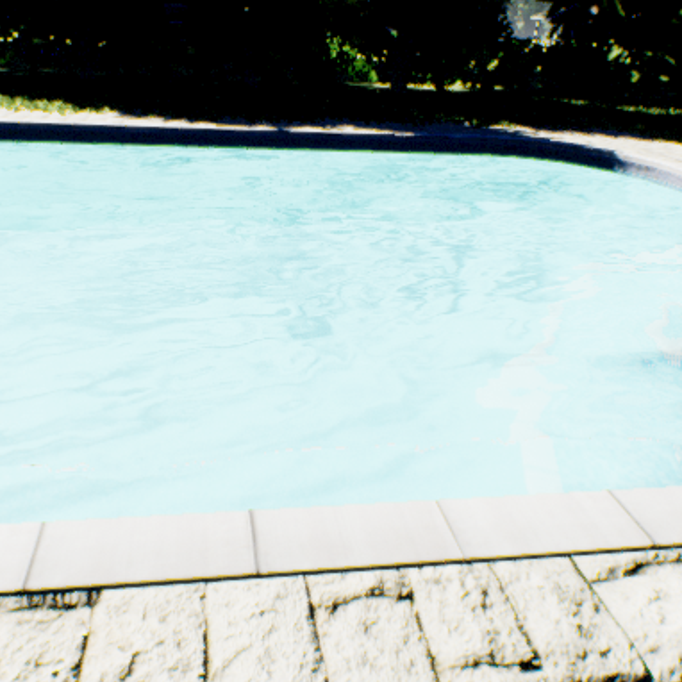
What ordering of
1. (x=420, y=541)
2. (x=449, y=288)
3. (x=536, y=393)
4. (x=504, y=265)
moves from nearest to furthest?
1. (x=420, y=541)
2. (x=536, y=393)
3. (x=449, y=288)
4. (x=504, y=265)

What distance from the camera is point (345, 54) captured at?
20.1m

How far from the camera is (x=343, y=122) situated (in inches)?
504

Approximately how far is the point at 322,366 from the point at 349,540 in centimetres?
553

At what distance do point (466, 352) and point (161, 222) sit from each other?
265 inches

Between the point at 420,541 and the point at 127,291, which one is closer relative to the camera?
the point at 420,541

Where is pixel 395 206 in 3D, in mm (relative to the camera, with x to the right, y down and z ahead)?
(1139, -3002, 12418)

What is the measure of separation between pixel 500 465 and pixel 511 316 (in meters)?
3.61

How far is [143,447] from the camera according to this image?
631 centimetres

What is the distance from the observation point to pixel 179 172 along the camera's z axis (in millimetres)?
10922

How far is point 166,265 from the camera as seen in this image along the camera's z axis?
10.7 m

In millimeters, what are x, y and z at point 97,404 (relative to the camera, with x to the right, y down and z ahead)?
(-3033, 758, 6891)

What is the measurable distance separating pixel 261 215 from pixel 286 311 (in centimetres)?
343

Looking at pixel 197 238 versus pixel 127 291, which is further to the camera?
pixel 197 238

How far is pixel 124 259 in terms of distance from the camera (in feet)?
35.5

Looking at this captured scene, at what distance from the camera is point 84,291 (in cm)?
951

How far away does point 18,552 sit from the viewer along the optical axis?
7.06ft

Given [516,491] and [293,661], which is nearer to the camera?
[293,661]

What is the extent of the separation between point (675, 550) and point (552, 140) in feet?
38.3

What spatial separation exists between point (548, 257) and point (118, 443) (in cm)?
908

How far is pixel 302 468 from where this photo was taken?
624cm

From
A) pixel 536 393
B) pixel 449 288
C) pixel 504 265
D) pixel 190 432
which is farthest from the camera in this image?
pixel 504 265

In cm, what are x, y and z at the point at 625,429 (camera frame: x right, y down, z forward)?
(294, 86, 660)
